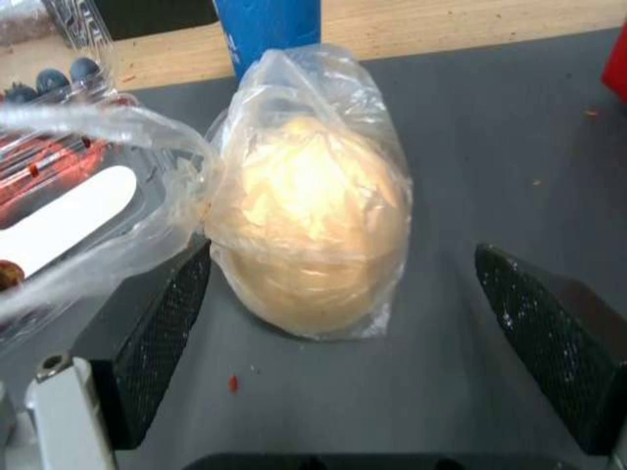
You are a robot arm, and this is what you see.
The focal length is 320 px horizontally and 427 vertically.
Give the depth of the surface at (594, 439) relative to the camera.
Answer:
about 7.3 centimeters
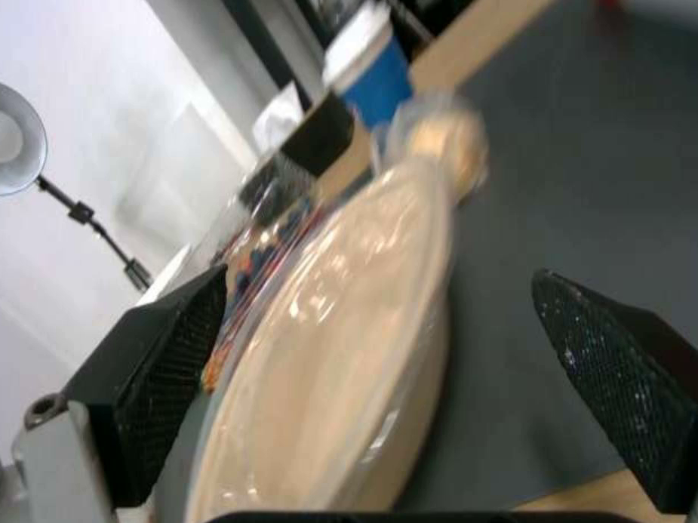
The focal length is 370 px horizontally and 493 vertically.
Give the depth of the surface at (501, 478) relative to the camera.
Answer:
about 16.6 centimeters
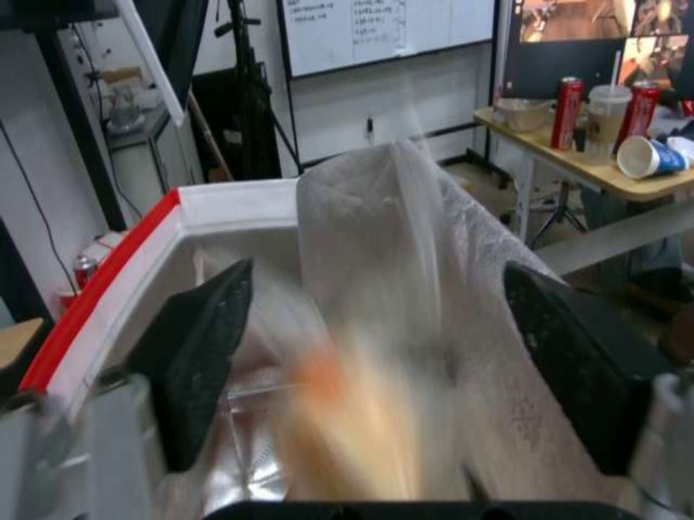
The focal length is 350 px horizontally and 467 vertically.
Give the depth of the surface at (316, 121) relative to the camera.
Answer:
about 250.5 centimeters
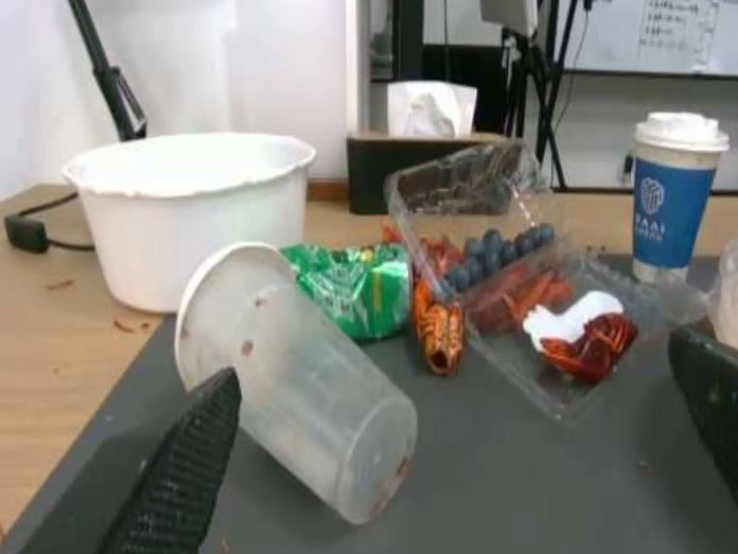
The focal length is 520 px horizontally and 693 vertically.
Give the depth of the surface at (604, 119) relative to the camera.
Answer:
about 264.9 centimeters
